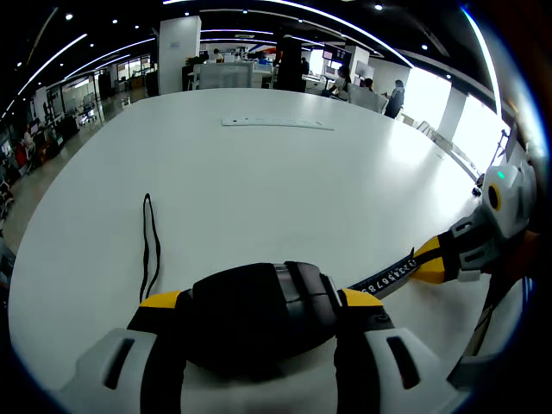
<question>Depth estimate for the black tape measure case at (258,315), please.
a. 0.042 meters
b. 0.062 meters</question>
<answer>b</answer>
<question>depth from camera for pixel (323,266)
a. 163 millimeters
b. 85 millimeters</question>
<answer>a</answer>
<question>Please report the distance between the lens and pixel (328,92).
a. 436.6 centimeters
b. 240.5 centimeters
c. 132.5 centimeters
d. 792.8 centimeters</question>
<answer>b</answer>
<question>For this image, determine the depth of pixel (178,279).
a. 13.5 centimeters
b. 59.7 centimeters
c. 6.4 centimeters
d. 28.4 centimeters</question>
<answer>a</answer>
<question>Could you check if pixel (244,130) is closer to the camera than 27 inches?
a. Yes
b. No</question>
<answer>a</answer>
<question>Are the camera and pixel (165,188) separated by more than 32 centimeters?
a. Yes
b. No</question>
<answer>b</answer>
